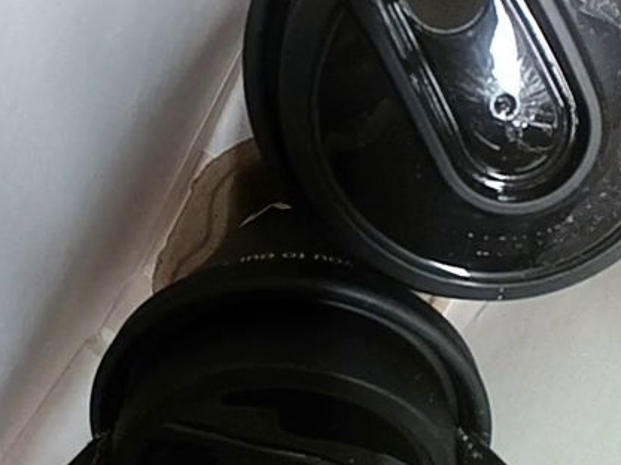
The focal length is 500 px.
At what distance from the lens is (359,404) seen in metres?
0.08

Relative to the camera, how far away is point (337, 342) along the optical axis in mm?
82

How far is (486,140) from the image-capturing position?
0.09m

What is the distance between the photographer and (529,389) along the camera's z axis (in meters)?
0.22

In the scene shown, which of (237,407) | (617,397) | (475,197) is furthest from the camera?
(617,397)

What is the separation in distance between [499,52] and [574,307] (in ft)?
0.52

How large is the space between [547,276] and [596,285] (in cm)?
12.3

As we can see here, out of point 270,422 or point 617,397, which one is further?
point 617,397

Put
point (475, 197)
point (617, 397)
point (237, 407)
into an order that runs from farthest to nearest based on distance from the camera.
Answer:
point (617, 397)
point (475, 197)
point (237, 407)

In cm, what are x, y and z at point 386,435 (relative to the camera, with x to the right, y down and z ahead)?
(1.3, 3.3, 7.7)

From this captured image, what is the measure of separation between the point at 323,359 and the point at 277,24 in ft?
0.20

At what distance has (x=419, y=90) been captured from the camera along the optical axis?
9.2cm

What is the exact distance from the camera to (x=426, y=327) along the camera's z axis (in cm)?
9.0

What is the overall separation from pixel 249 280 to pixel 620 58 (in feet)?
0.28

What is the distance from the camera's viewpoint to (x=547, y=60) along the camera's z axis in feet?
0.28

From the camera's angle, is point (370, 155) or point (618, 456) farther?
point (618, 456)

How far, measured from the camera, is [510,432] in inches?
8.79

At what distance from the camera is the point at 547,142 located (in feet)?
0.30

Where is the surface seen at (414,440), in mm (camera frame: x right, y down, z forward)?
(17, 34, 77)

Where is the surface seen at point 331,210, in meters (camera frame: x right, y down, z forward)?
(0.004, -0.004, 0.104)

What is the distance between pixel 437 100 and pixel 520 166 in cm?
2.2

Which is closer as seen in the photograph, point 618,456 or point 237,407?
point 237,407

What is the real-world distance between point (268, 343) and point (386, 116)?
4.8 cm
